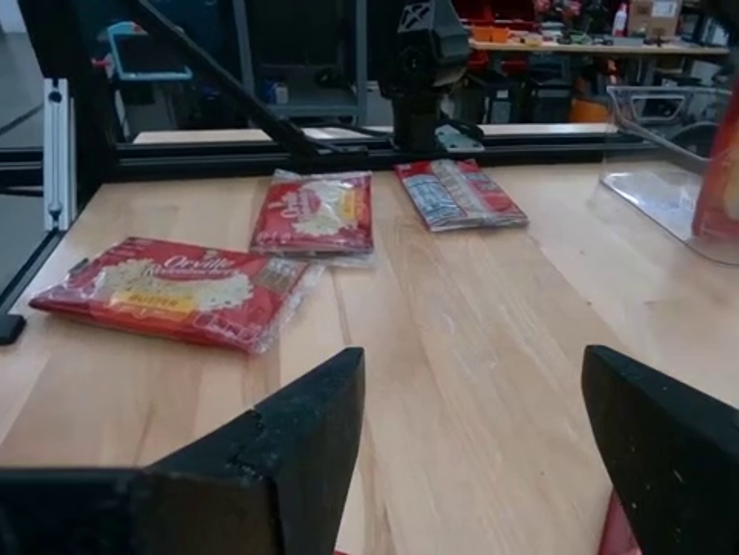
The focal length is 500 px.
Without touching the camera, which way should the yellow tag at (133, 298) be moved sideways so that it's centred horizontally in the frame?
right
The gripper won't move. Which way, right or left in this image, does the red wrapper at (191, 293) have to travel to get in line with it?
right
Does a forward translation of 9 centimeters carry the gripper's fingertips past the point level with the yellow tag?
no
